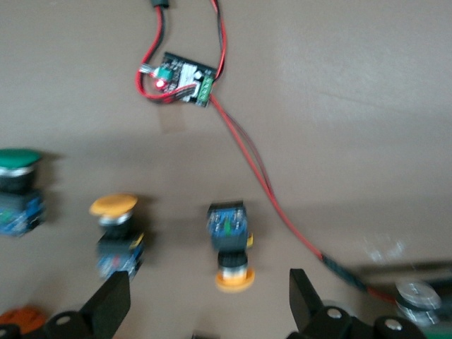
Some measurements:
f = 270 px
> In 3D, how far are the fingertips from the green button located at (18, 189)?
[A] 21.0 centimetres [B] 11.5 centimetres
A
